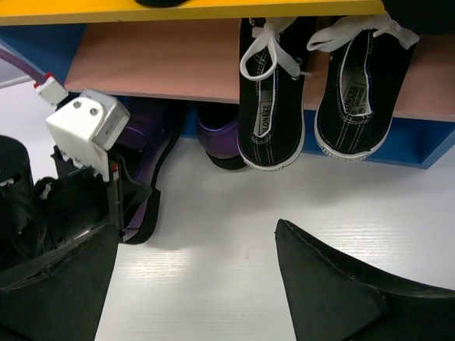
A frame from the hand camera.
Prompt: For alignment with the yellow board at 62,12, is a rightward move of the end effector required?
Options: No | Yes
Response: No

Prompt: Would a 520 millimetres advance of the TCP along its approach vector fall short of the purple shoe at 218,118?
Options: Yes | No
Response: No

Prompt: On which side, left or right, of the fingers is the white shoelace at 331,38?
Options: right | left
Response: right

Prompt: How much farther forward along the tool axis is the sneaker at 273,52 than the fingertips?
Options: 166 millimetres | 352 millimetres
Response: 166 millimetres

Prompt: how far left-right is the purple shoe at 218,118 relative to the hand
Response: Right: 20 millimetres.

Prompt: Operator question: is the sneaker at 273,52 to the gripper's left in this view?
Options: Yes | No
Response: No

